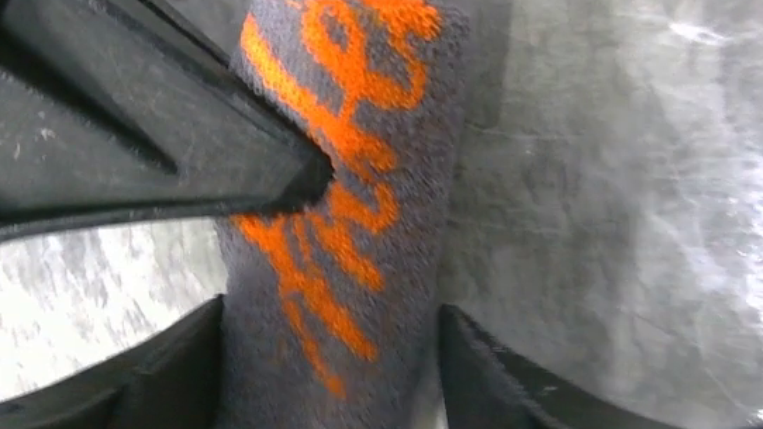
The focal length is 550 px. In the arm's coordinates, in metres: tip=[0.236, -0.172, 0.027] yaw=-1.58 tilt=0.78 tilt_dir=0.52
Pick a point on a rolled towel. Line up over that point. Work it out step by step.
Rolled towel: at (345, 190)
Where the gripper would land: (333, 315)
Gap right in the picture ≈ 0.015 m
Gap up in the picture ≈ 0.036 m
Picture right, in the arm's axes = (cos(yaw), sin(yaw)) = (cos(-1.58), sin(-1.58)) = (-0.009, -1.000)
Picture up, in the arm's axes = (-sin(yaw), cos(yaw)) = (1.000, -0.009)
Move = gap right × picture right + gap up × picture up = 0.015 × (-0.009, -1.000) + 0.036 × (1.000, -0.009) = (0.036, -0.015) m
Target = tip + move = (0.236, -0.172) + (0.036, -0.015) = (0.272, -0.187) m
Distance to move = √(0.036² + (-0.015)²) = 0.039 m
Lined up before moving (within 0.02 m)? 0.039 ≥ 0.02, so no
